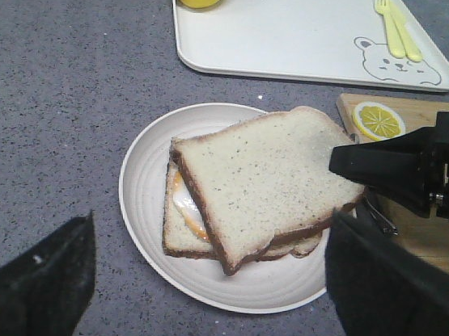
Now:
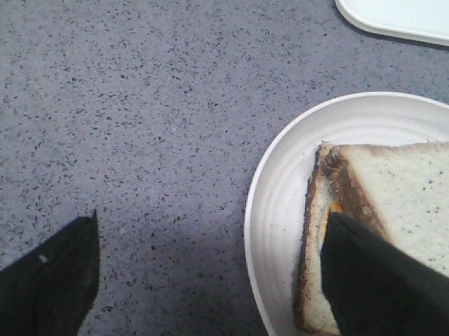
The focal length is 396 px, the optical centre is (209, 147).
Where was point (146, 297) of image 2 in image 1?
hidden
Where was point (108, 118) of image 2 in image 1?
[12, 143]
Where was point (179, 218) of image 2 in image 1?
[74, 202]
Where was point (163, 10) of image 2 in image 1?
[50, 69]
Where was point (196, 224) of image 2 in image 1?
[88, 204]
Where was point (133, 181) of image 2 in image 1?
[35, 182]
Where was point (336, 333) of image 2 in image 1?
[192, 251]
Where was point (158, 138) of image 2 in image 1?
[53, 152]
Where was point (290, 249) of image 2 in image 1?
[158, 208]
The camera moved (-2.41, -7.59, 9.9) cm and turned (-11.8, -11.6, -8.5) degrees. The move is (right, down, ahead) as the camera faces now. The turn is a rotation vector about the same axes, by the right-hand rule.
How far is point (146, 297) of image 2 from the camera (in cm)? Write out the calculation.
In image 1: hidden, so can't triangulate
Depth by eye ~ 21.1 cm
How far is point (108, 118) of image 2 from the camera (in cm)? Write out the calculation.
In image 1: (12, 143)
Lens distortion: small
Corrected for the turn = (12, 143) rotated by (11.8, 11.6, 8.5) degrees = (108, 41)
Shift in y = 41 - 118 = -77 px
Pixels from centre = 41 - 147 = -106 px
Depth = (focal length * move down - pixels from centre * move ahead) / shift = (396 * (-7.59) - (-106) * 9.9) / (-77) = (-3005.64 - (-1049.4)) / (-77) = -1956.24 / (-77) = 25.4 cm
